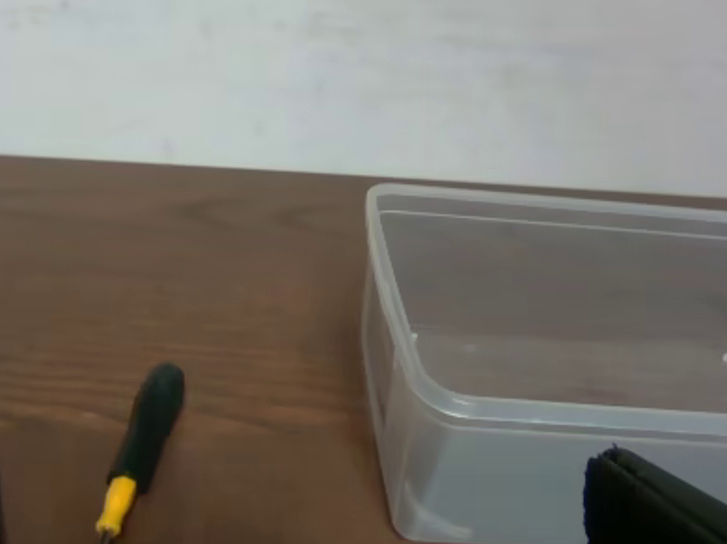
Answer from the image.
**Question:** How far does the TCP still need to travel forward to reach the level of the black-and-yellow screwdriver at x=163, y=392, in cm? Answer in JSON.
**Answer:** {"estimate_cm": 20.0}

**Question:** is the black-and-yellow screwdriver at x=163, y=392 left of the jaws
Answer in JSON.
**Answer:** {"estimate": true}

